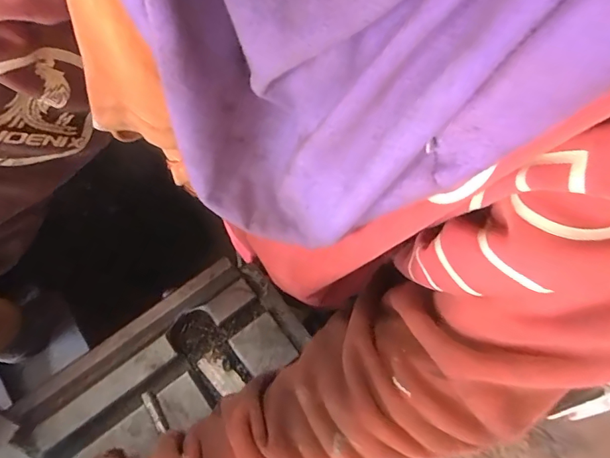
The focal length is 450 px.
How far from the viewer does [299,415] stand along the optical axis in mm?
279

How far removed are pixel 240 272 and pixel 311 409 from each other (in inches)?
7.05

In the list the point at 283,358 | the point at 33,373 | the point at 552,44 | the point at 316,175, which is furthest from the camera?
the point at 33,373

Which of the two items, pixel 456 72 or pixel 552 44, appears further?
pixel 456 72

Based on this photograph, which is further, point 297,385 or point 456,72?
point 297,385

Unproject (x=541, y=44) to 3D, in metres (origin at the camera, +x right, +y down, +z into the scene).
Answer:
(0.064, -0.050, 0.125)

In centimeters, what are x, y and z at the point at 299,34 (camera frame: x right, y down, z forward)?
(-0.3, -7.4, 16.8)

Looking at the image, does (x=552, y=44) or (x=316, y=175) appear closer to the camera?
(x=552, y=44)

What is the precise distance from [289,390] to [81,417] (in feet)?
0.689

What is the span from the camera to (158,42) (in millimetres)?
191

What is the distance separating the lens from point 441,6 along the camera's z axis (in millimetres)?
139

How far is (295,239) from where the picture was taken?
0.276m

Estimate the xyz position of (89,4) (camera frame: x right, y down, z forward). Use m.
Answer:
(-0.113, -0.117, 0.226)

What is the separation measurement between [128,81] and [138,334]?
0.767ft

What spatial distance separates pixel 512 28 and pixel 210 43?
0.443ft

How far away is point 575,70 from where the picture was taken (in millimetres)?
123

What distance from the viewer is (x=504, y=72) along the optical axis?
135 mm

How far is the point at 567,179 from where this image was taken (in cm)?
15.8

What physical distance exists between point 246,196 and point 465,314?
5.63 inches

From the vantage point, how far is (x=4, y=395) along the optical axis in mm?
541

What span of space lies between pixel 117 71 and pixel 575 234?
0.812 ft

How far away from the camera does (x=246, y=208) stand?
11.20 inches

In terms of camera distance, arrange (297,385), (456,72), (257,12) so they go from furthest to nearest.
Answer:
(297,385), (257,12), (456,72)
